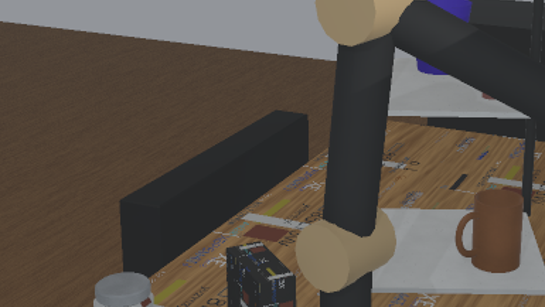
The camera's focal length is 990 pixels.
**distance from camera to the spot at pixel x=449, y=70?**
That's 3.1 feet.

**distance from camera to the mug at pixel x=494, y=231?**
That's 4.4 feet.

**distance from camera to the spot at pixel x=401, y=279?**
That's 4.4 feet.

